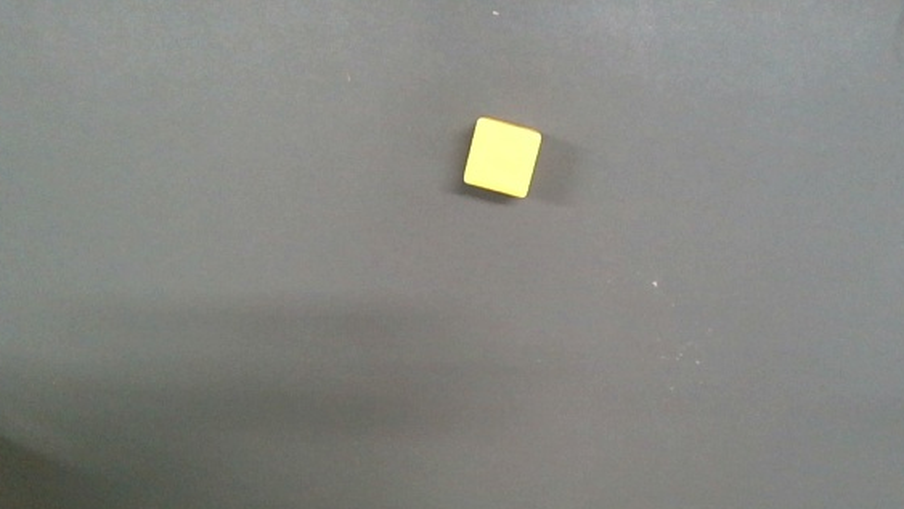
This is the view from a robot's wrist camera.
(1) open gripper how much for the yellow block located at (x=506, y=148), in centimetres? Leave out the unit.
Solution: 4.8
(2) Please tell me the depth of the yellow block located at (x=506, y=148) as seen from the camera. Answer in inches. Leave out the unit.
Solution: 18.3
